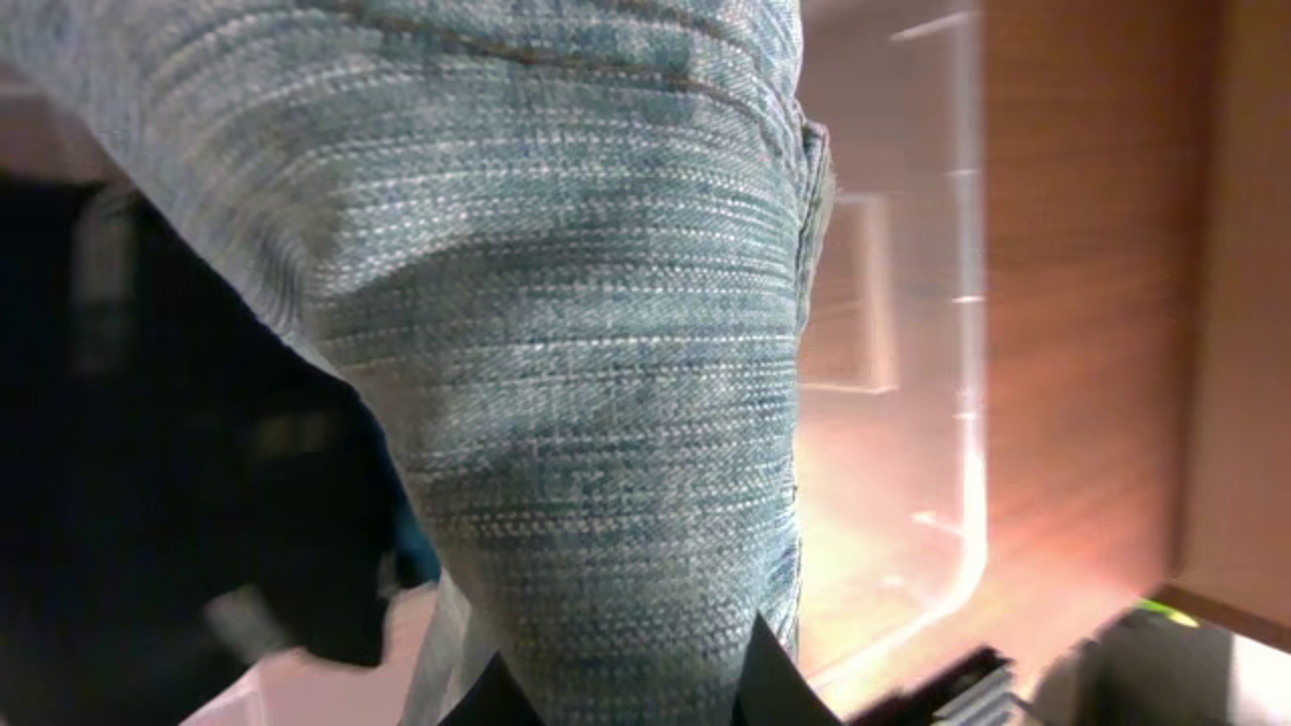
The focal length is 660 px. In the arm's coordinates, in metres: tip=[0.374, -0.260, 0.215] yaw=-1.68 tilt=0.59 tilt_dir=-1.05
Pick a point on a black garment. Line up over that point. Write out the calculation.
Black garment: at (198, 487)
Going straight down, the gripper lands at: (408, 383)
Gap right in the image ≈ -0.072 m
Gap up in the image ≈ -0.019 m
Image right, in the arm's axes = (cos(yaw), sin(yaw)) = (cos(-1.68), sin(-1.68)) = (-0.109, -0.994)
Image up, in the arm's axes = (-sin(yaw), cos(yaw)) = (0.994, -0.109)
Move = gap right * image right + gap up * image up = -0.072 * (-0.109, -0.994) + (-0.019) * (0.994, -0.109) = (-0.011, 0.074) m
New position = tip + move = (0.374, -0.260) + (-0.011, 0.074) = (0.363, -0.186) m
Length of the move = sqrt((-0.011)^2 + 0.074^2) = 0.075 m
Lined up already (within 0.02 m)? 0.075 >= 0.02, so no
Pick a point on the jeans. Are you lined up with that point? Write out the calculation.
Jeans: at (495, 188)
Going straight down, the gripper lands at: (408, 383)
Gap right in the image ≈ -0.023 m (measured parallel to the ground, though from here the point appears right of the landing spot)
Gap up in the image ≈ 0.056 m
Image right, in the arm's axes = (cos(yaw), sin(yaw)) = (cos(-1.68), sin(-1.68)) = (-0.109, -0.994)
Image up, in the arm's axes = (-sin(yaw), cos(yaw)) = (0.994, -0.109)
Move = gap right * image right + gap up * image up = -0.023 * (-0.109, -0.994) + 0.056 * (0.994, -0.109) = (0.058, 0.017) m
New position = tip + move = (0.374, -0.260) + (0.058, 0.017) = (0.432, -0.243) m
Length of the move = sqrt(0.058^2 + 0.017^2) = 0.060 m
Lined up (within 0.02 m)? 0.060 >= 0.02, so no
